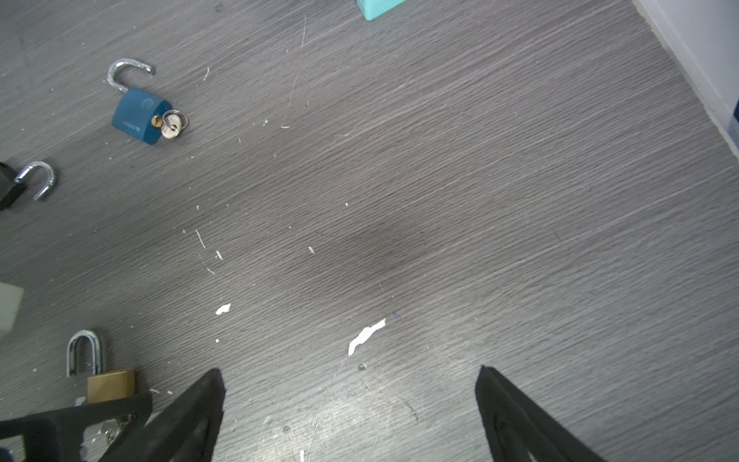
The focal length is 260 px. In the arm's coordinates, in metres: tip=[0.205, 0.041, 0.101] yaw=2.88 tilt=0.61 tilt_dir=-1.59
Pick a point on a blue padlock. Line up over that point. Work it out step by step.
Blue padlock: pixel (140, 116)
Where the gripper would land: (372, 324)
Error right in the picture ~ -0.188 m
Error up in the picture ~ 0.157 m
Picture right, in the arm's axes = (cos(yaw), sin(yaw)) = (cos(2.88), sin(2.88)) = (-0.966, 0.259)
Picture up, in the arm's axes = (-sin(yaw), cos(yaw)) = (-0.259, -0.966)
Move = error right * picture right + error up * picture up = -0.188 * (-0.966, 0.259) + 0.157 * (-0.259, -0.966) = (0.141, -0.200) m
Goal = tip + move = (0.205, 0.041) + (0.141, -0.200) = (0.346, -0.159) m
Distance to move = sqrt(0.141**2 + (-0.200)**2) = 0.245 m
Lined up to begin with (within 0.02 m)? 0.245 >= 0.02, so no
